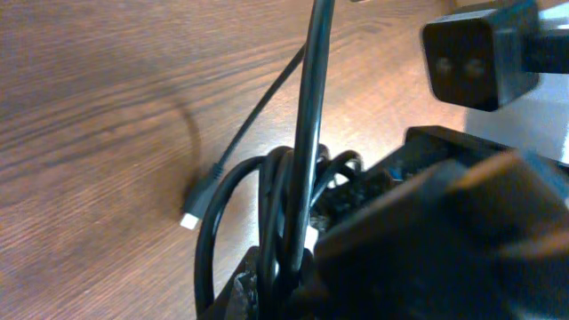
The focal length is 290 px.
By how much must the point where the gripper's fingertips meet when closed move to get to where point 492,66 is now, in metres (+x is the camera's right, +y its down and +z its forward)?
(0.088, -0.073, 0.024)

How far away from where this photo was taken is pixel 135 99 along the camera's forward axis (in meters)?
0.20

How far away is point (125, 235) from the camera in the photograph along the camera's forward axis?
0.19 meters

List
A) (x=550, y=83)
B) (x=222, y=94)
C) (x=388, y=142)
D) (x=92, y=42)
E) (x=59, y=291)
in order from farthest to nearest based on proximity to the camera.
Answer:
(x=388, y=142), (x=222, y=94), (x=92, y=42), (x=59, y=291), (x=550, y=83)

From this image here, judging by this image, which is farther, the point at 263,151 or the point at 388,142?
the point at 388,142

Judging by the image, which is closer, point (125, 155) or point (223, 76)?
point (125, 155)

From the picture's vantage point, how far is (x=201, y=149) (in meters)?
0.23

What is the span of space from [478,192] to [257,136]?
22.2 cm

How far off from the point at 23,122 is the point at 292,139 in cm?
20.4

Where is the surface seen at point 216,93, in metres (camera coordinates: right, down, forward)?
(-0.059, -0.057, 0.245)

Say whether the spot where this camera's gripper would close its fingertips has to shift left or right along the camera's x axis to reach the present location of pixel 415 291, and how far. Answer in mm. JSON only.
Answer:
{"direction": "right", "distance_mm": 28}

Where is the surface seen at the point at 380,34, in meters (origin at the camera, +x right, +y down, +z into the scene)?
(0.143, -0.191, 0.433)

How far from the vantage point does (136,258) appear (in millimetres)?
192

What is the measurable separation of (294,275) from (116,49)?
20.2 centimetres

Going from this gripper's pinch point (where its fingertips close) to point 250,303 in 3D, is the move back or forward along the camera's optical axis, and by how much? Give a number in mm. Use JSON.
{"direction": "back", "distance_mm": 35}

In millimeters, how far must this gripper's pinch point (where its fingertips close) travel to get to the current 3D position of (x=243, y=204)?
159

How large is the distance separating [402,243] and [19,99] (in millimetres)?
212

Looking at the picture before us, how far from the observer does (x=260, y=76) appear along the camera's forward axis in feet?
0.91

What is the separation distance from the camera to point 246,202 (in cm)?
25.2

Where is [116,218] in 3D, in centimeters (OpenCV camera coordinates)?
(-11.0, 3.8, 18.8)

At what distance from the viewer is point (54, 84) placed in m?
0.17

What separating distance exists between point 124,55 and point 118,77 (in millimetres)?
17

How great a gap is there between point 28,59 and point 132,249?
0.13 m

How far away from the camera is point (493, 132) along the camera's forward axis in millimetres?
154

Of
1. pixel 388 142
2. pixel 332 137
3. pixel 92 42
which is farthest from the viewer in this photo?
pixel 388 142

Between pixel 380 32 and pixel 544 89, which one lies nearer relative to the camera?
pixel 544 89

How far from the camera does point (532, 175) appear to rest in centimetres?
5.8
